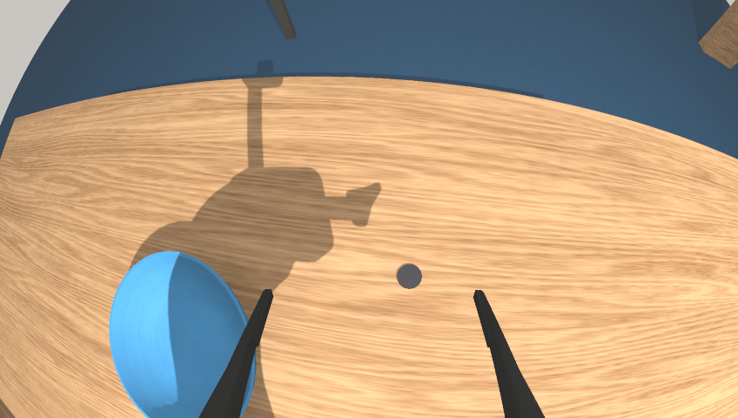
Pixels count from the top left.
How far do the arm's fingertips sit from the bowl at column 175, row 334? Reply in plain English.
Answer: approx 0.254 m
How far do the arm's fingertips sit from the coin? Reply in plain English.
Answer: approx 0.130 m
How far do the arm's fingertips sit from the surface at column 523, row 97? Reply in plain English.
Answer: approx 0.288 m
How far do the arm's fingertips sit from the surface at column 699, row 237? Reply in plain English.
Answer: approx 0.433 m
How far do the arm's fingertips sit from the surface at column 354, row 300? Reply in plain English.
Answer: approx 0.132 m
